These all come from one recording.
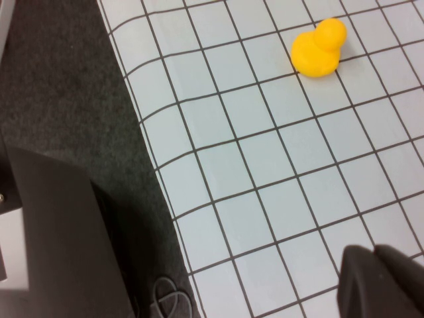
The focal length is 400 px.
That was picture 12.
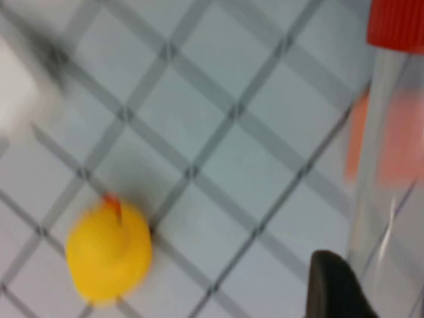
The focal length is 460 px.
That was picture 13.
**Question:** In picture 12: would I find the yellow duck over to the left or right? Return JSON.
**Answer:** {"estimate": "right"}

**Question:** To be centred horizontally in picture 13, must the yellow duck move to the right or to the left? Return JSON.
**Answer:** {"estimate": "right"}

